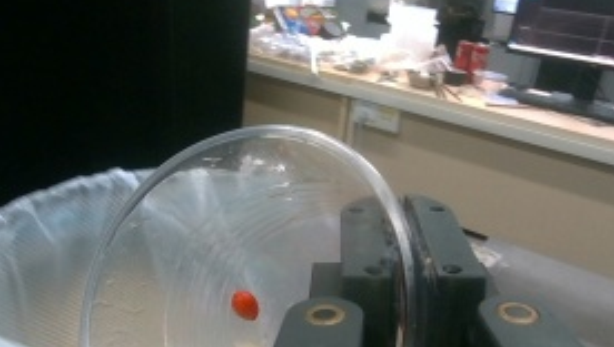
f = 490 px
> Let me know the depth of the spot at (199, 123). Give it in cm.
145 centimetres
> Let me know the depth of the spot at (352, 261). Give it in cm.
8 centimetres
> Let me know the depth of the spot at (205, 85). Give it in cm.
143 centimetres
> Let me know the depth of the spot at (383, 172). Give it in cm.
166 centimetres
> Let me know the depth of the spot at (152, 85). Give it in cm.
132 centimetres
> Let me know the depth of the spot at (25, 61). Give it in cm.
119 centimetres
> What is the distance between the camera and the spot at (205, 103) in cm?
145 centimetres
